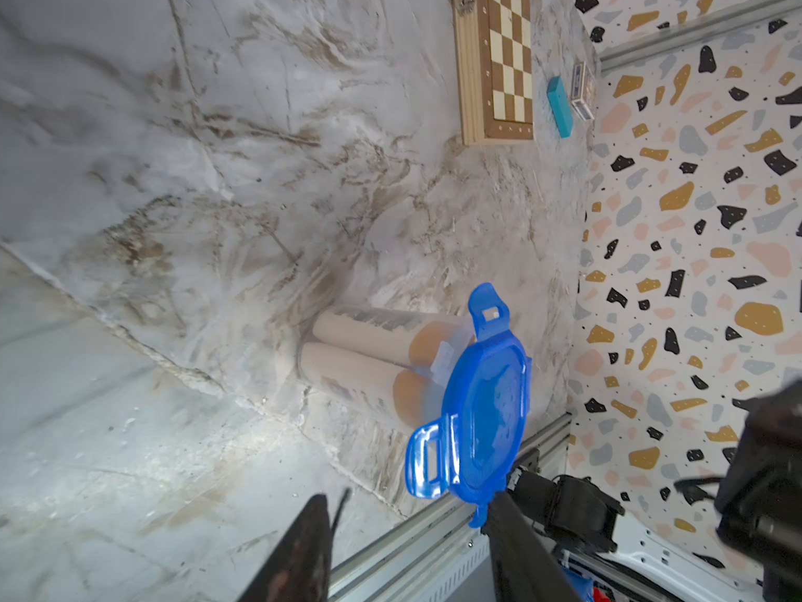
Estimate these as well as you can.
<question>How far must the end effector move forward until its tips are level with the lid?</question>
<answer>2.2 inches</answer>
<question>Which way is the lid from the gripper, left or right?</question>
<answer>Right</answer>
